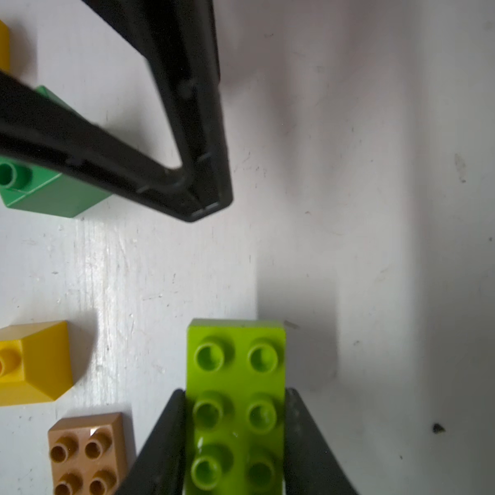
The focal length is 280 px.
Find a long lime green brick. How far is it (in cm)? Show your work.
Position in the image: (234, 351)
Edges: (187, 407), (283, 408)
Apparent span = √((283 − 187)² + (408 − 407)²) = 96 px
True span ≈ 2.8 cm
Depth = focal length × true span ÷ apparent span = 280 × 2.8 ÷ 96 = 8.2 cm
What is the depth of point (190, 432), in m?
0.083
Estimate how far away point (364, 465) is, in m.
0.129
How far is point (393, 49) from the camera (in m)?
0.128
